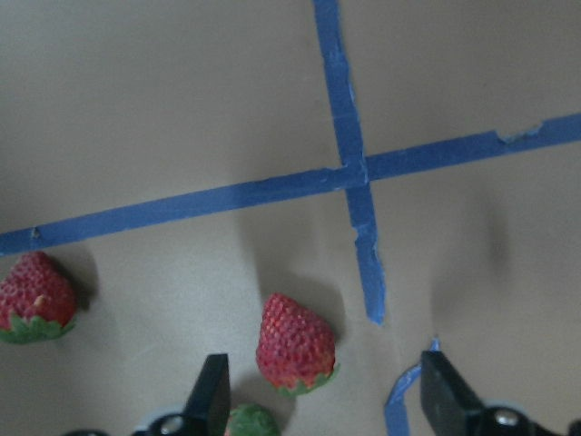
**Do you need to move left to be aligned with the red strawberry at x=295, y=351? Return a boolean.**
True

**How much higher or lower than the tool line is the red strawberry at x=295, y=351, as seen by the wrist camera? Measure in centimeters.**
Up by 1.0 cm

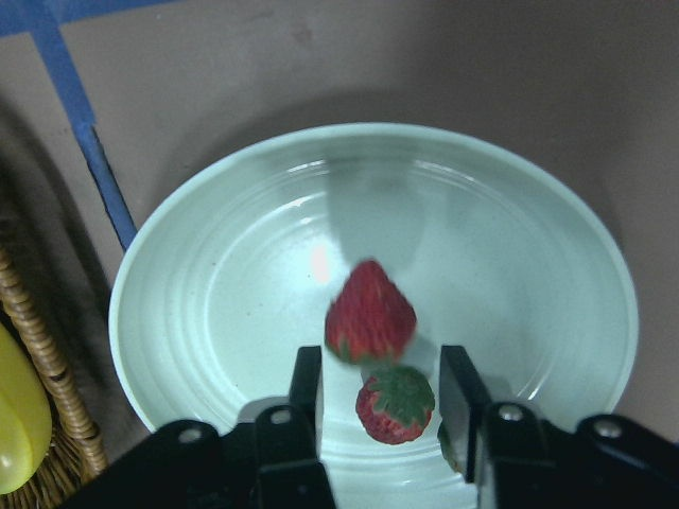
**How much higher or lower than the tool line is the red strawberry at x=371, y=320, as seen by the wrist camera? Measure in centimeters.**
Up by 1.3 cm

